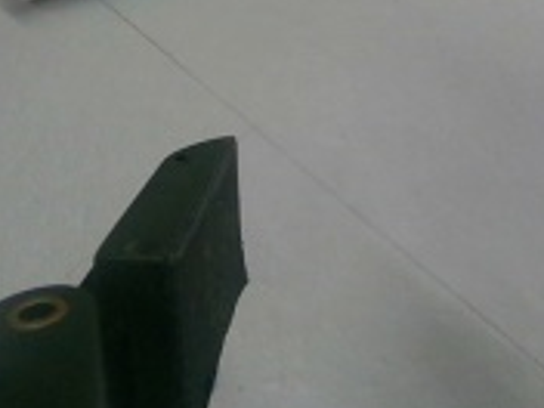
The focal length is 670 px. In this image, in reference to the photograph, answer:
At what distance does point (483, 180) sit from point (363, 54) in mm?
52

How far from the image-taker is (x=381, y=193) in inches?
6.36

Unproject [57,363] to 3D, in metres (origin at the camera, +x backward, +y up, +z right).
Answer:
(-0.065, -0.014, -0.019)

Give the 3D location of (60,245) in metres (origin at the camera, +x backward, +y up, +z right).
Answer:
(-0.169, -0.010, -0.050)

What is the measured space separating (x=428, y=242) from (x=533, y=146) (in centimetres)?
3.8

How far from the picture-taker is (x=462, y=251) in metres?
0.15

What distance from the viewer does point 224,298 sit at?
95 mm

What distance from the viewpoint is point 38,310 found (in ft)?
0.24

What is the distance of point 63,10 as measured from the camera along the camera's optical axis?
21.3cm

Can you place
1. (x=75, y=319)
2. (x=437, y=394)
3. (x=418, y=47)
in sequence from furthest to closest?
1. (x=418, y=47)
2. (x=437, y=394)
3. (x=75, y=319)

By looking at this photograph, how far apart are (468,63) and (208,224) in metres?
0.12

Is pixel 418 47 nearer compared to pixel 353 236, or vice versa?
pixel 353 236

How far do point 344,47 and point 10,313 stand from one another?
137 mm

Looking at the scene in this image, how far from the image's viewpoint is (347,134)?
0.17 meters

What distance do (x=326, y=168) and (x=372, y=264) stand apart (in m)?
0.03

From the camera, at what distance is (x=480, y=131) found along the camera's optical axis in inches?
6.55

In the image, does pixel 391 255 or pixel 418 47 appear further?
pixel 418 47

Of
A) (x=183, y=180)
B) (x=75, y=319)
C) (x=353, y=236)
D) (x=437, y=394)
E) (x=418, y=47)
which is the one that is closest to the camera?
(x=75, y=319)

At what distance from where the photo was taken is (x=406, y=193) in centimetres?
16.1

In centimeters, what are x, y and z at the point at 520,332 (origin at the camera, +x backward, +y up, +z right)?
(-13.9, -2.7, 5.3)

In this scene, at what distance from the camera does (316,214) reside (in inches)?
6.36

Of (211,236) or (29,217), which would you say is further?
(29,217)
